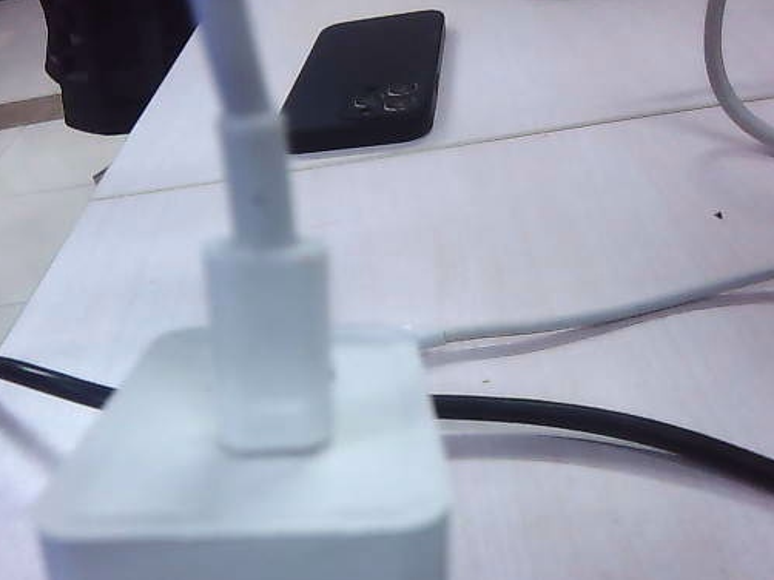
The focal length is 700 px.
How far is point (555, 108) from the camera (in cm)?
35.4
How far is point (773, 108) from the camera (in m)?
0.317
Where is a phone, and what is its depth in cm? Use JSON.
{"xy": [364, 91], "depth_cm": 38.5}
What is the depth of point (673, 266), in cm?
25.0
